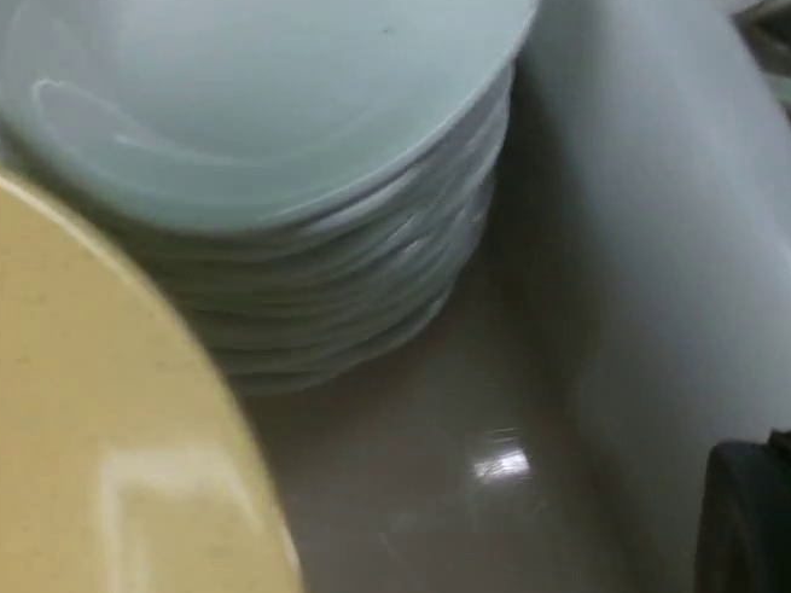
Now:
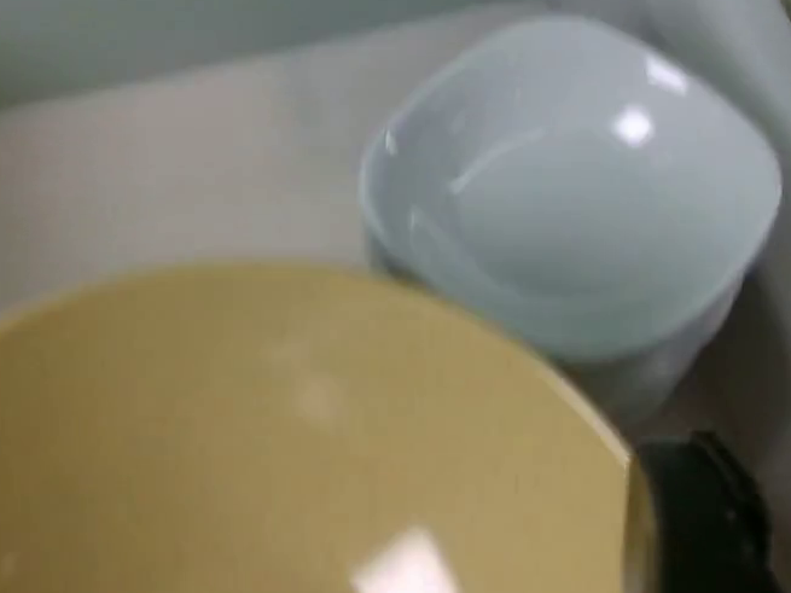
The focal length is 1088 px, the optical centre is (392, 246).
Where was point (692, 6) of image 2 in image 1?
out of view
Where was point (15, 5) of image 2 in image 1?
out of view
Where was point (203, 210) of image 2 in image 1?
out of view
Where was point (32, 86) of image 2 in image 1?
out of view
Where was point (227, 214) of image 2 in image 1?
out of view
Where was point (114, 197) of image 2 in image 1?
out of view
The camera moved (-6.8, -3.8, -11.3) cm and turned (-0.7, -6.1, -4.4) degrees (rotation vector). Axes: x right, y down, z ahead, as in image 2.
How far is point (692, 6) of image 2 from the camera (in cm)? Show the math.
In image 1: out of view, so can't triangulate
Depth ≈ 42.7 cm
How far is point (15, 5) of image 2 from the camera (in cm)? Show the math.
In image 1: out of view, so can't triangulate
Depth ≈ 50.9 cm
